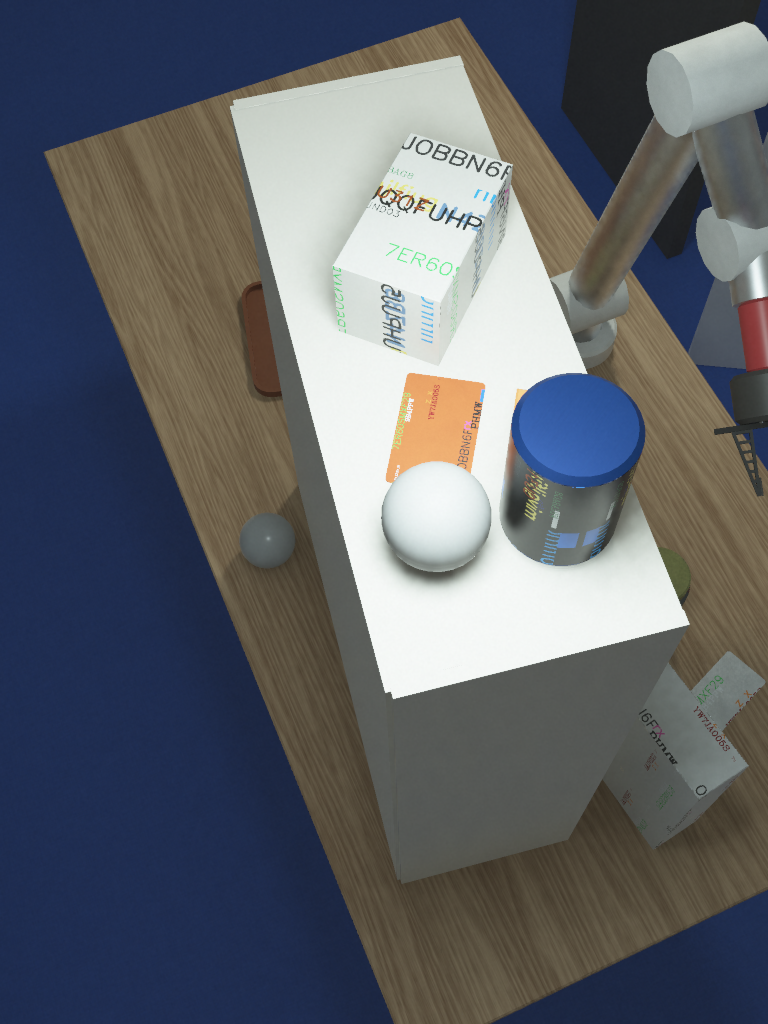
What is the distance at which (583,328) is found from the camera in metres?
1.461

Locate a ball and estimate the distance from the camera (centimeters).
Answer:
[267, 540], 135.5 centimeters

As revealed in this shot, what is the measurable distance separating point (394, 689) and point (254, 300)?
100.1 cm

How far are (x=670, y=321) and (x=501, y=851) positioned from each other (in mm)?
1760

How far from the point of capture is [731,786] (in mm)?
1275

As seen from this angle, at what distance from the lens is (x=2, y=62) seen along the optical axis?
3.128m

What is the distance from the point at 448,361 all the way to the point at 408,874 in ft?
2.040

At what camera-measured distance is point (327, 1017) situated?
2025 millimetres

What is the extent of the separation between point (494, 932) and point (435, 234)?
771mm

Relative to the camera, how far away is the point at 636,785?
3.887ft

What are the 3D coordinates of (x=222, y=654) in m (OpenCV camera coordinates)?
(-0.324, 0.286, 2.338)

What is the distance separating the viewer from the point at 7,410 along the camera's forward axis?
2.617 m

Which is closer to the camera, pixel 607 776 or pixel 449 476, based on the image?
pixel 449 476

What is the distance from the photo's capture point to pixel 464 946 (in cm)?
120.5

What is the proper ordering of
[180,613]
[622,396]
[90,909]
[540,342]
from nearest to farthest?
[622,396] < [540,342] < [90,909] < [180,613]

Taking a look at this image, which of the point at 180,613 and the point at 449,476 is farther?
the point at 180,613

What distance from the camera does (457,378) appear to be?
0.789 m

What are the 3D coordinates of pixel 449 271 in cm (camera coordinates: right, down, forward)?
(4.2, -15.3, 74.1)
